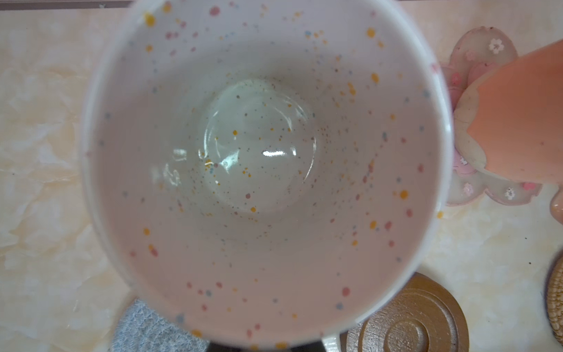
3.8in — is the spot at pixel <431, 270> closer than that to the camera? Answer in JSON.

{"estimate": false}

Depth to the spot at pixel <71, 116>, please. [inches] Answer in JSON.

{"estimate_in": 6.8}

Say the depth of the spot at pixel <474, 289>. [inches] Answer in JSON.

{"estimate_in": 9.1}

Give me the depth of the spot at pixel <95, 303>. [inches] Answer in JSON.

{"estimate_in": 7.1}

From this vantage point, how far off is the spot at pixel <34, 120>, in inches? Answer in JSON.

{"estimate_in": 6.7}

